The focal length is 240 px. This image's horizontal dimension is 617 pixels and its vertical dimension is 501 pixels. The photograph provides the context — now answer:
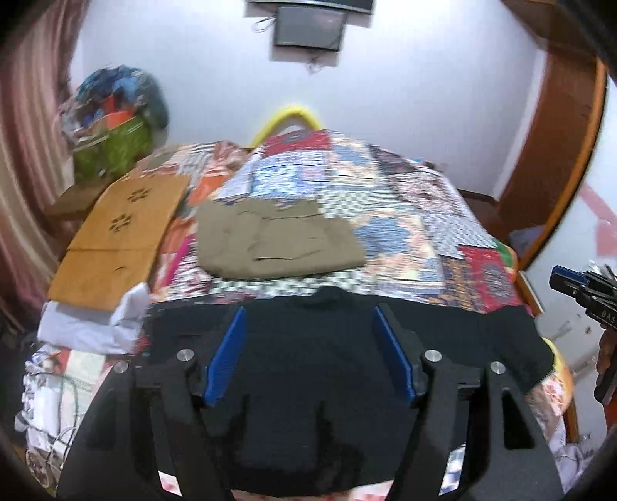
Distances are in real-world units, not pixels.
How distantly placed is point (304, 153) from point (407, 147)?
128.5cm

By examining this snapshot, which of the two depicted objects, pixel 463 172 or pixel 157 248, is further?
pixel 463 172

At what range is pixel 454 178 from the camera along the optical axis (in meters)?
1.816

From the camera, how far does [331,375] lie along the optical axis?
232mm

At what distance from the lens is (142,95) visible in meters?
0.930

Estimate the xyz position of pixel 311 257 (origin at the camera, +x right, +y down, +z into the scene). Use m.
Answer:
(0.003, 0.014, 0.407)

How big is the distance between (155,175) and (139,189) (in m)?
0.097

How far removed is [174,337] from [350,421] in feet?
0.708

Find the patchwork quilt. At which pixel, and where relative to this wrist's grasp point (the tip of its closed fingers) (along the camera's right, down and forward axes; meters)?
[424, 231], offset (0.251, -0.073, 0.343)

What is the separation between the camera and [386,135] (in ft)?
5.036

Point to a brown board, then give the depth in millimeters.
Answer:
(115, 239), 462 millimeters

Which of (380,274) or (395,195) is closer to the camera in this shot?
(380,274)

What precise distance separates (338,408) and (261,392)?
82mm

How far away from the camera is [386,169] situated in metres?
0.710

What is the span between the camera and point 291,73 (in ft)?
3.861

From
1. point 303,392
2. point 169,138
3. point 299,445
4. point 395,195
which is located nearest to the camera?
point 299,445

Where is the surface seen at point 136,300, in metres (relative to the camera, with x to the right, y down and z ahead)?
(-0.315, 0.093, 0.340)

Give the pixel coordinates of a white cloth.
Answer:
(92, 324)

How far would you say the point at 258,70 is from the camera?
113.7 centimetres

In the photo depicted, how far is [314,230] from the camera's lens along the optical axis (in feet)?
1.525
